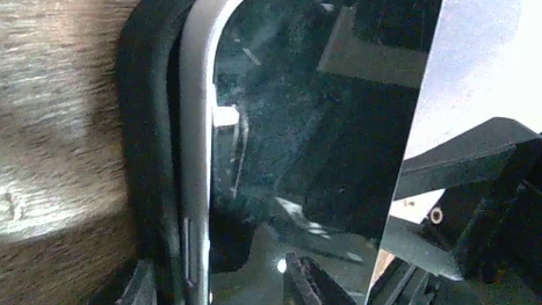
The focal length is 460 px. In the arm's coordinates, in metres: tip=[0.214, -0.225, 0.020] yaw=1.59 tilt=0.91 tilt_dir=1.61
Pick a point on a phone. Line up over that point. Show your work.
Phone: at (303, 55)
Going straight down, the gripper lands at: (219, 285)
Error right in the image ≈ 0.020 m
Error up in the image ≈ 0.046 m
Image right, in the arm's axes = (cos(yaw), sin(yaw)) = (cos(1.59), sin(1.59)) = (-0.019, 1.000)
Image up, in the arm's axes = (-sin(yaw), cos(yaw)) = (-1.000, -0.019)
Move = error right * image right + error up * image up = 0.020 * (-0.019, 1.000) + 0.046 * (-1.000, -0.019) = (-0.046, 0.019) m
Goal = tip + move = (0.214, -0.225) + (-0.046, 0.019) = (0.168, -0.206) m
Distance to move = sqrt((-0.046)^2 + 0.019^2) = 0.050 m
Lined up to begin with (within 0.02 m)? 0.050 >= 0.02, so no
